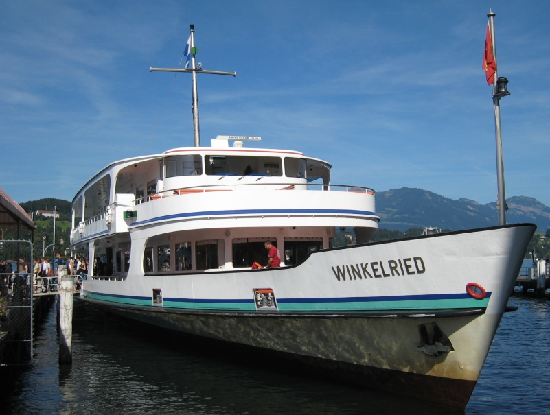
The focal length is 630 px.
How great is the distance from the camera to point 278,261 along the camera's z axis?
1333 cm

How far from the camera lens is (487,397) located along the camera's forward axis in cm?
1154

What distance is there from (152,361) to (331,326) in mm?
5875

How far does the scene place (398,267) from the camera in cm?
1031

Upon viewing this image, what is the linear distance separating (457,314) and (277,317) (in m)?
4.00

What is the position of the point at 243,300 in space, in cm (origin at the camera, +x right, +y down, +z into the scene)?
(-66, 196, 1320)

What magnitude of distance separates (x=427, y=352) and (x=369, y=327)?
1.16 metres

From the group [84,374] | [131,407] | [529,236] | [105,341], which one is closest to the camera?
[529,236]

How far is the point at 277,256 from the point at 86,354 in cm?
698

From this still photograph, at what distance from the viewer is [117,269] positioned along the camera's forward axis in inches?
848

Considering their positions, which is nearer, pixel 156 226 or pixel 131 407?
pixel 131 407

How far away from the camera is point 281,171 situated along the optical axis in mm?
16819

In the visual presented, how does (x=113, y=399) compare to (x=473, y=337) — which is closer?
(x=473, y=337)

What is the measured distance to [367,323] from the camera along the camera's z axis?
35.4ft

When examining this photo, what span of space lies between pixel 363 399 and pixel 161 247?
28.1ft

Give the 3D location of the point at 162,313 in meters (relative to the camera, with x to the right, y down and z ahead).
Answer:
(-2.81, 2.64, 15.80)

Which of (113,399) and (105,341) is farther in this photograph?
(105,341)

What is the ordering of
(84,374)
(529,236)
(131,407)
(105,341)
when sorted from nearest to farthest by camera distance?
(529,236), (131,407), (84,374), (105,341)

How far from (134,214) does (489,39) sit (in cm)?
1019

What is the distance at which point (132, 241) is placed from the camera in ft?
56.5

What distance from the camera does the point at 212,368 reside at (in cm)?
1422

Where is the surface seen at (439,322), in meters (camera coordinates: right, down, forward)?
(2.63, 1.83, 9.87)

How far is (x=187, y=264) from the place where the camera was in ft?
53.3
